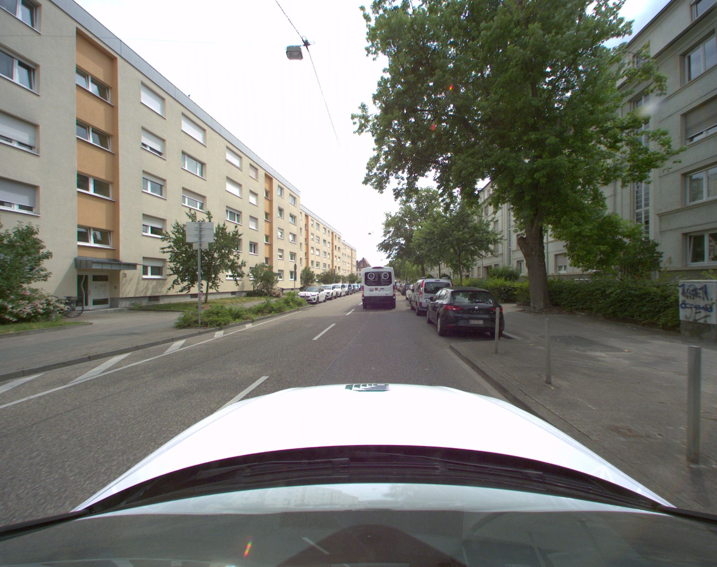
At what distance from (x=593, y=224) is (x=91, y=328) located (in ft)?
62.2

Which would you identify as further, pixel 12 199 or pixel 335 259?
pixel 335 259

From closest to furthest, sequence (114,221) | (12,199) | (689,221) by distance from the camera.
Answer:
(12,199) < (689,221) < (114,221)

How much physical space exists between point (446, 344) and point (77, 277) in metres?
18.2

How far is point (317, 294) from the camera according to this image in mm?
21880

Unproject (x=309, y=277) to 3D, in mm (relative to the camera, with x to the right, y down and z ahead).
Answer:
(-9272, -688, 45741)

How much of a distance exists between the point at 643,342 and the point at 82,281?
2323 cm

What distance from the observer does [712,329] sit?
19.8ft

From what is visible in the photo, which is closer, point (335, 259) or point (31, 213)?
point (31, 213)

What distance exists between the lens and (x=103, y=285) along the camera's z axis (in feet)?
51.1

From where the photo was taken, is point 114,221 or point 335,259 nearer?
point 114,221

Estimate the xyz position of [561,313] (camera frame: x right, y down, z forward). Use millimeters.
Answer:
(8031, 1255, 10871)

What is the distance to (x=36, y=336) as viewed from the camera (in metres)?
8.29

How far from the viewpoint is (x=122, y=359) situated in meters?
5.81

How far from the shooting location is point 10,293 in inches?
385

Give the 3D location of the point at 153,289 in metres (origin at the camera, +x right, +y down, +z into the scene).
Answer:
(-13.96, 0.47, 17.85)

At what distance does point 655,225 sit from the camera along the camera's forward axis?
596 inches

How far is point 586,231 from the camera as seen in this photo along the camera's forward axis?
9.83m

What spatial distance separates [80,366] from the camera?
5.44 m

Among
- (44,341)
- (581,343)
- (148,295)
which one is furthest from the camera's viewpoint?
(148,295)

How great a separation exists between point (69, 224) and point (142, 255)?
3.92m

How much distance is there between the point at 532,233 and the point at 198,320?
1414 centimetres

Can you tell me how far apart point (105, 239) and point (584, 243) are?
24.7 metres
